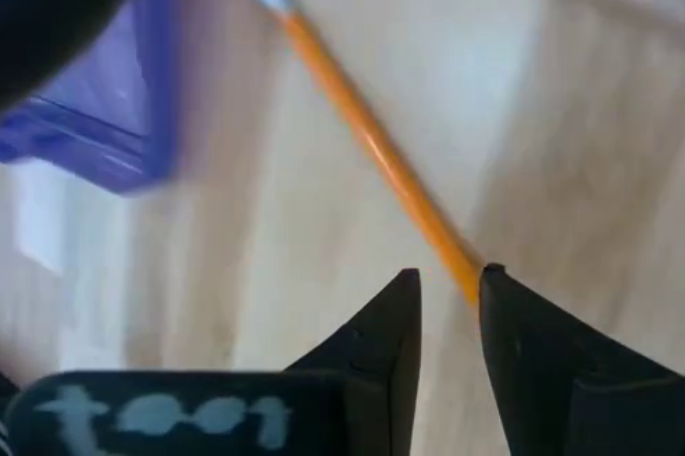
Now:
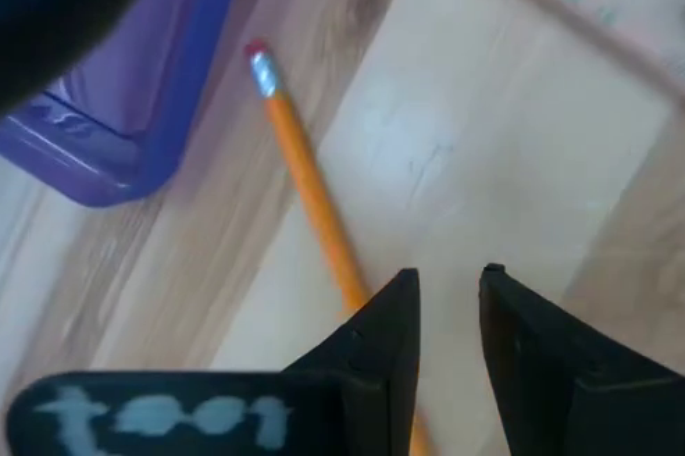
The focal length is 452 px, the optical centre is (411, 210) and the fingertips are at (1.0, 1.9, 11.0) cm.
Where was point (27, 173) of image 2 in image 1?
[75, 175]
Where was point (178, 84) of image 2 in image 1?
[158, 81]
